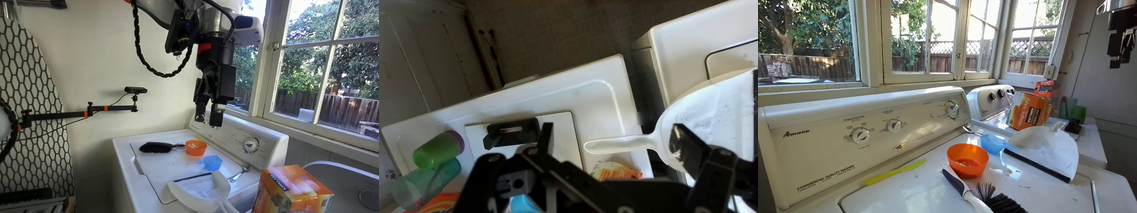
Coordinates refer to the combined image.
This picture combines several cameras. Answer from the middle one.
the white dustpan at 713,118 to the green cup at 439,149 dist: 0.635 m.
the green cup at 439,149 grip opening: 0.069 m.
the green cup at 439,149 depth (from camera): 0.547 m.
